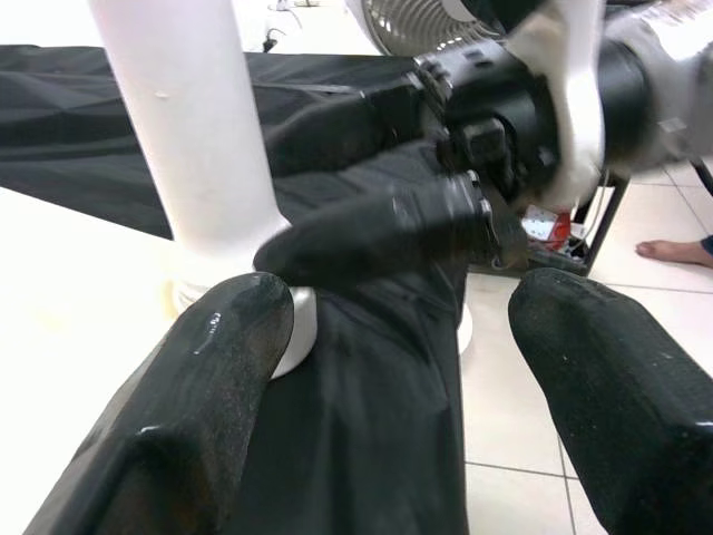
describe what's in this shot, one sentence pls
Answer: Black robotic fingers are around a white cylinder on a white surface with black cloth beside it, while another robot hand, a fan and someone's bare foot on a tiled floor show in the background.
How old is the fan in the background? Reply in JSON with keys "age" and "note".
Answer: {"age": null, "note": "can't tell the fan's age from a photo"}
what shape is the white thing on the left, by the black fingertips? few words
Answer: A long cylinder
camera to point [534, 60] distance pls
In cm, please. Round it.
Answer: 14 centimetres
